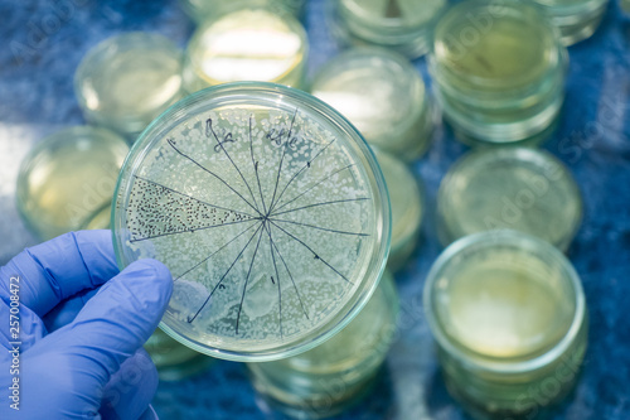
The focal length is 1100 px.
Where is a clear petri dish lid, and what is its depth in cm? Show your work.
Location: (256, 218)
Opposite edges: (180, 102), (329, 334)
Apparent size = √((329 − 180)² + (334 − 102)²) = 276 px
True size ≈ 9.3 cm
Depth = focal length × true size / apparent size = 1100 × 9.3 / 276 = 37.1 cm
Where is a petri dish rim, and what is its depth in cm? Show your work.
Location: (376, 188)
Opposite edges: (187, 97), (350, 319)
Apparent size = √((350 − 187)² + (319 − 97)²) = 275 px
True size ≈ 9.3 cm
Depth = focal length × true size / apparent size = 1100 × 9.3 / 275 = 37.2 cm
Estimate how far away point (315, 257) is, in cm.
36.9
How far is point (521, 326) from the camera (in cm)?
43.6
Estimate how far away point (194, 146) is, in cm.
36.8
